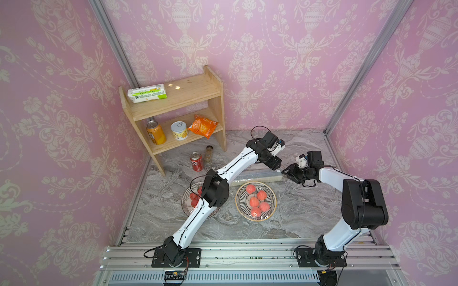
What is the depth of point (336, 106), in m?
1.110
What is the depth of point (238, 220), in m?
0.853
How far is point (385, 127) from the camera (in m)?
0.804
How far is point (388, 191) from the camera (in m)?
0.788
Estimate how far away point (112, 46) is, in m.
0.805
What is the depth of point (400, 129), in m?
0.732
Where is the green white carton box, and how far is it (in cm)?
(153, 92), 72.3 cm
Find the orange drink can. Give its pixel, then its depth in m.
(154, 130), 0.797 m
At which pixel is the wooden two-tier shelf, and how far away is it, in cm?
(192, 111), 112.8 cm
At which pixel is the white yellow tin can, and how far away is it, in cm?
(179, 128), 87.0 cm
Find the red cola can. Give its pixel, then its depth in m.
(196, 159), 0.952 m
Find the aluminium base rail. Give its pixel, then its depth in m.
(241, 263), 0.743 m
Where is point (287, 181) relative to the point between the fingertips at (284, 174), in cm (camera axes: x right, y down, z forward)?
2.5, 4.1, 2.6
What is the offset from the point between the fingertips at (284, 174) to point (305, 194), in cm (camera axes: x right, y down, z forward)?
10.3, 10.5, -2.6
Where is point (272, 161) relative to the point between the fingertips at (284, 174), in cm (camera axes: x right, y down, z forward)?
-8.6, -7.7, -10.2
